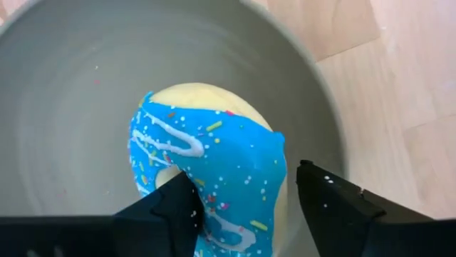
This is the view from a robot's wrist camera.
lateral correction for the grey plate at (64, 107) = left
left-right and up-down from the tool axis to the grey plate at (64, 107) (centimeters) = left by 10.7 / up by 2.1
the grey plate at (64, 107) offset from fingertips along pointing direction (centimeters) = 3.4
